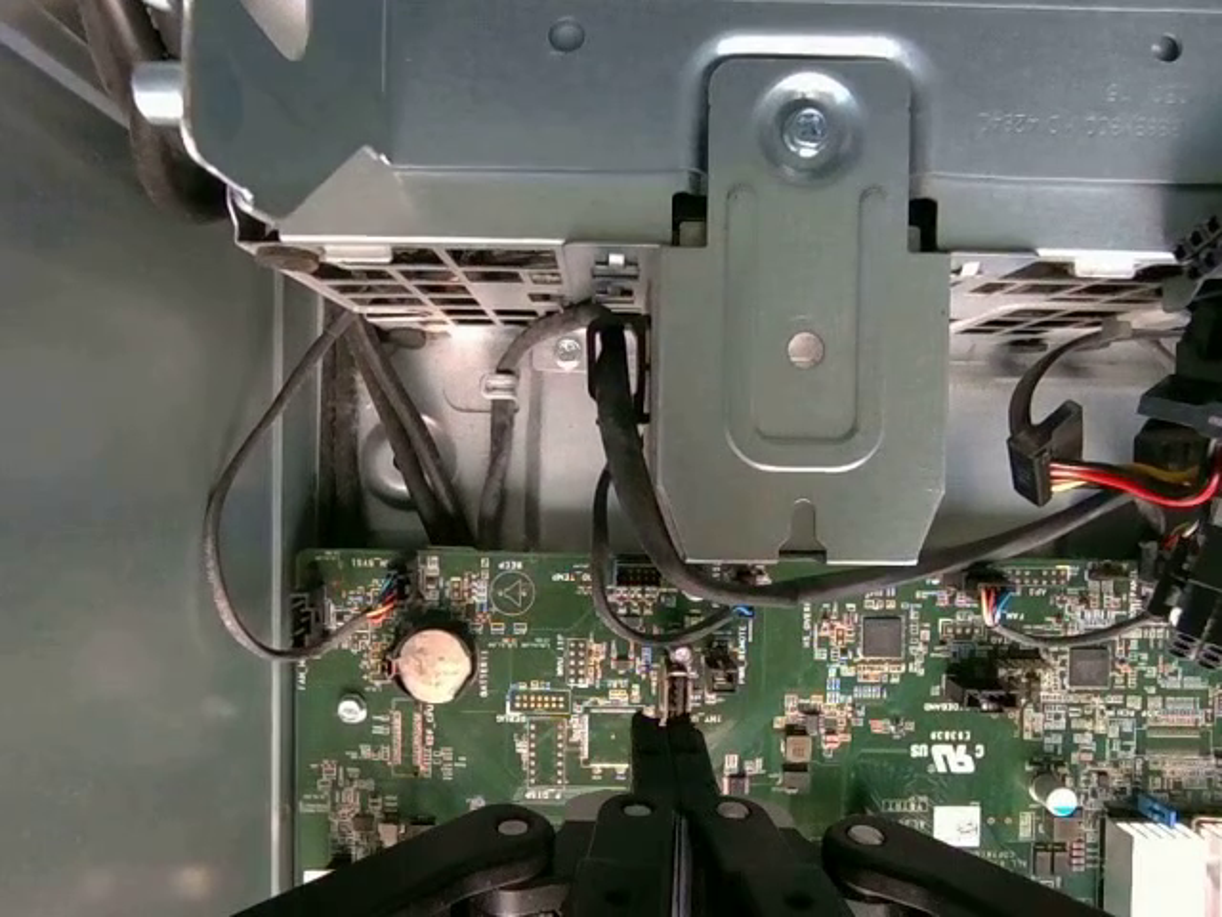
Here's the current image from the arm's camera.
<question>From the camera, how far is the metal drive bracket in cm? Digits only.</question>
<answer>12.6</answer>
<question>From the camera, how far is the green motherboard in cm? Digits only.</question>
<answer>21.2</answer>
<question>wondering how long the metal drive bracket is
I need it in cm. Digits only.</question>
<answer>8.1</answer>
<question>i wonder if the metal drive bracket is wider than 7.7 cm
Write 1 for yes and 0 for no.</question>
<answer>0</answer>
